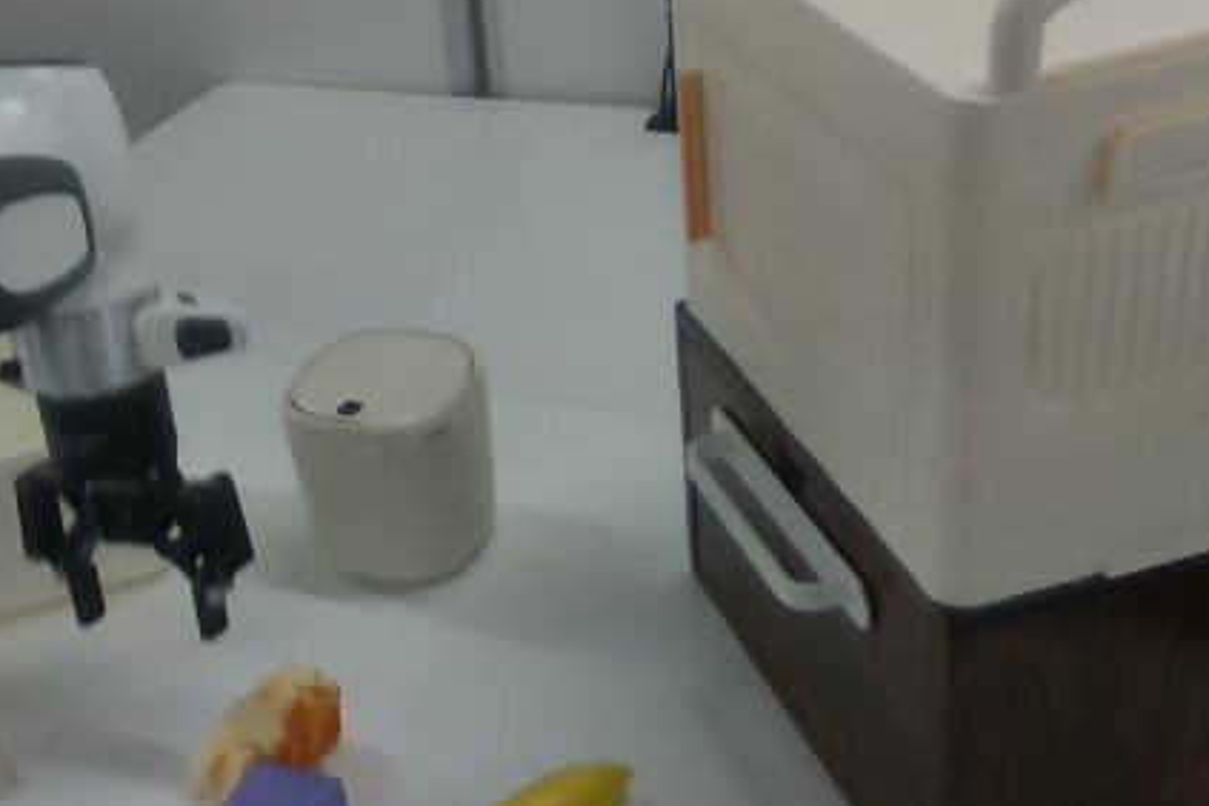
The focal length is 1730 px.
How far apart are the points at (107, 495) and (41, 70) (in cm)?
25.2
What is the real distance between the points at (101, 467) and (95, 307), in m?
0.10
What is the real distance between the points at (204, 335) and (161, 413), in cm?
5.3
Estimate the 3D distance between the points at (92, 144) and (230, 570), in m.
0.25
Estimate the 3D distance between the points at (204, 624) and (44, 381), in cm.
17.4
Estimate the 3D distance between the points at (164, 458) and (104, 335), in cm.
8.7
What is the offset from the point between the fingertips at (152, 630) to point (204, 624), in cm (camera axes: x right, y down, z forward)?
3.6, -0.6, -3.5
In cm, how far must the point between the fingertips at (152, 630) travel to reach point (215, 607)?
6.1
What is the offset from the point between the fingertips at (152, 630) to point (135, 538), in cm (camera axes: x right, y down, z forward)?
-0.4, -5.7, -3.9
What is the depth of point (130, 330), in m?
0.95
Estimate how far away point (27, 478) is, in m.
1.04
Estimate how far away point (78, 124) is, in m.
0.91
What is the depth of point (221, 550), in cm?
99.2
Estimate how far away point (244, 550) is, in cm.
101.1
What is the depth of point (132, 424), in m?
0.97
